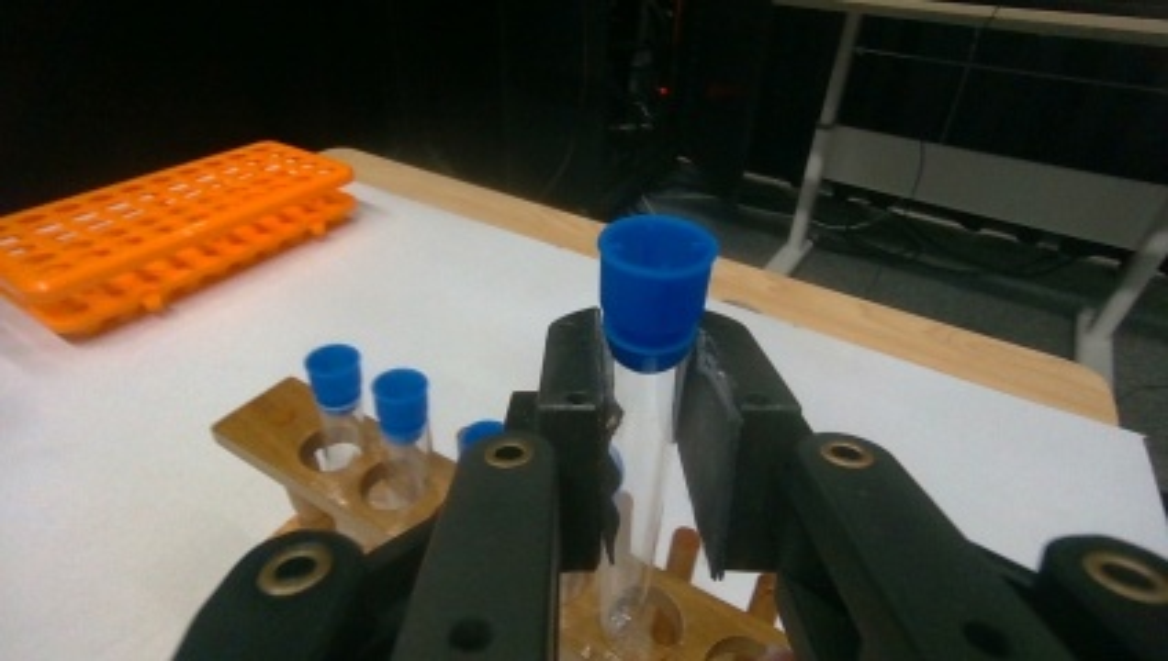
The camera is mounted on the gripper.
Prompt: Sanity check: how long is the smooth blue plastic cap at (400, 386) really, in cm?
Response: 2.1cm

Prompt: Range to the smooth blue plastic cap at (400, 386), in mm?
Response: 177mm

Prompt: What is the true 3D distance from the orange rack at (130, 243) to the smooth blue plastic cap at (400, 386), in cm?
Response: 34.8cm

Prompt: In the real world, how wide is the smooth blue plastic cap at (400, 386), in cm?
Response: 1.4cm

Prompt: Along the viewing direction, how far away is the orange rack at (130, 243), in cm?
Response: 40.3cm

